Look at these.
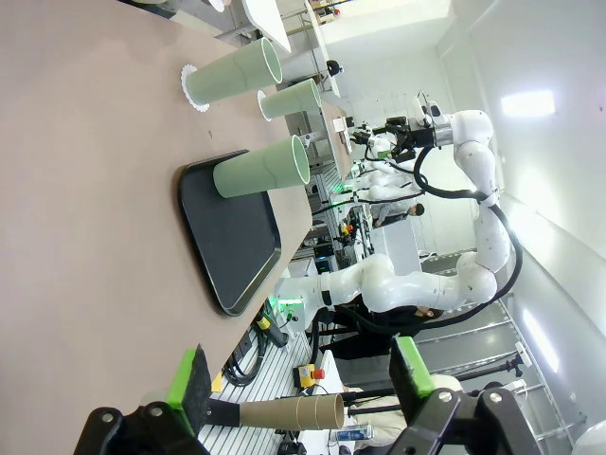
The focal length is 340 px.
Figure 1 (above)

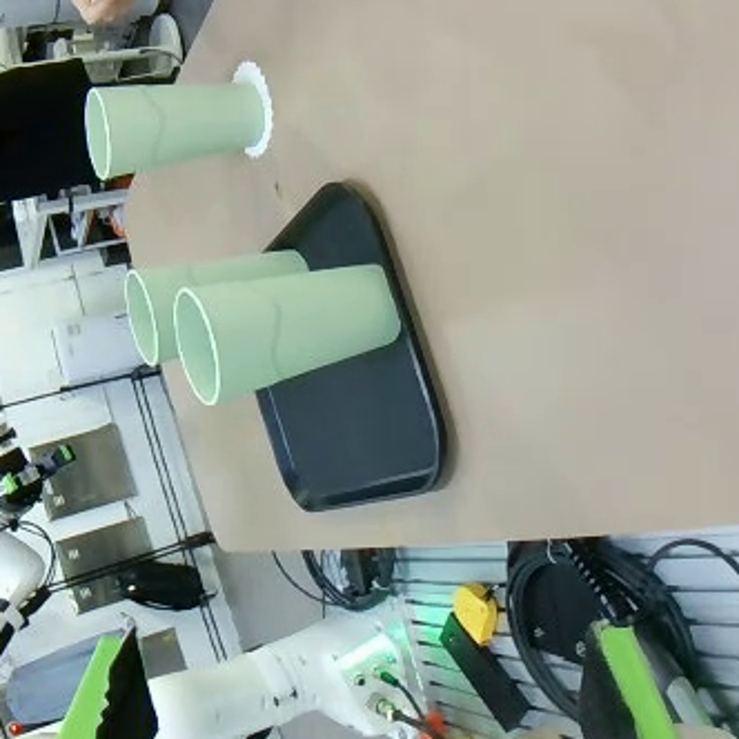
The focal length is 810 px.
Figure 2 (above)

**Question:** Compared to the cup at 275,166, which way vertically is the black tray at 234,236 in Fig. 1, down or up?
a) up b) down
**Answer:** b

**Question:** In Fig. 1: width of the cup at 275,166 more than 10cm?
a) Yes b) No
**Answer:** b

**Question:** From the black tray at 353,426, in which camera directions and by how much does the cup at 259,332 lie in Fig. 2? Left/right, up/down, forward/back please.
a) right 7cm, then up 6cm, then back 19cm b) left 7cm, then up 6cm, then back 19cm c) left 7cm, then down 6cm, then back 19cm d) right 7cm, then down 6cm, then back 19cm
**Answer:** b

